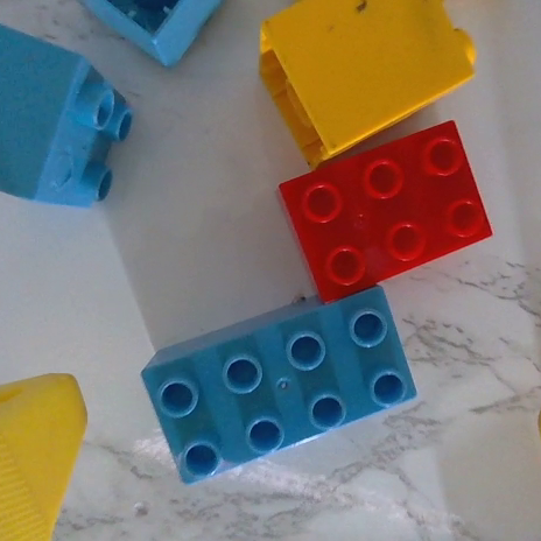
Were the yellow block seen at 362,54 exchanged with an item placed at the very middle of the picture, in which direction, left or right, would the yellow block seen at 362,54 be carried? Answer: left
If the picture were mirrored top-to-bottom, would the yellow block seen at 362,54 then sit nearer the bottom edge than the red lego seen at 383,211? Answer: yes
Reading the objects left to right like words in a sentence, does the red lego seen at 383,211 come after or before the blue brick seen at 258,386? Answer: after
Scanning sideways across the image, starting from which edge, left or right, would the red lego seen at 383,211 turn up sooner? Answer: right
